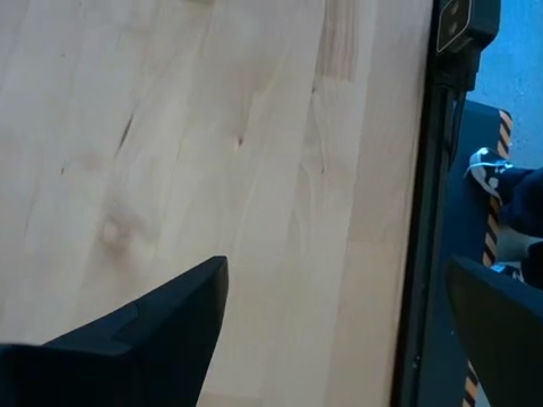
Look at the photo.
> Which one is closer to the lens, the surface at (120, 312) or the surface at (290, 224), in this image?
The surface at (120, 312).
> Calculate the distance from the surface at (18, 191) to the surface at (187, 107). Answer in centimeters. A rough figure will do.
14 cm.
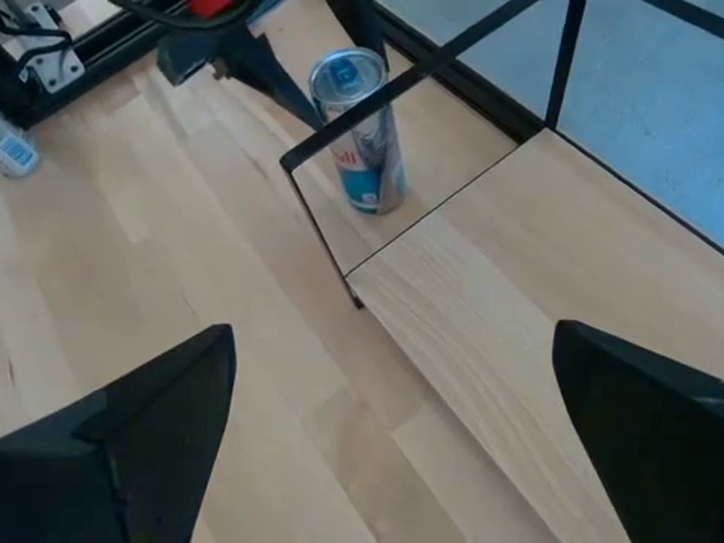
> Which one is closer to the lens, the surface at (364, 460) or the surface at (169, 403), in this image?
The surface at (169, 403).
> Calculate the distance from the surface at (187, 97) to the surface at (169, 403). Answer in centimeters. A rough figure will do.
54 cm.
